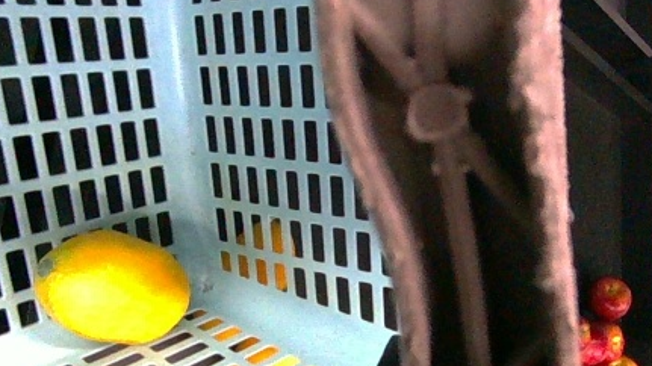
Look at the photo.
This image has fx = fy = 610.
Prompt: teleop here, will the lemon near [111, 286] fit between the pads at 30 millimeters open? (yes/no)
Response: no

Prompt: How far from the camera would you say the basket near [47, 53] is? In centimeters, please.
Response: 28 centimeters, roughly.

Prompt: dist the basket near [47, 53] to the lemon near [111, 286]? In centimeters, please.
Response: I'd say 11 centimeters.

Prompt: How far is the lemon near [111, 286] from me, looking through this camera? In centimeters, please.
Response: 29 centimeters from the camera.

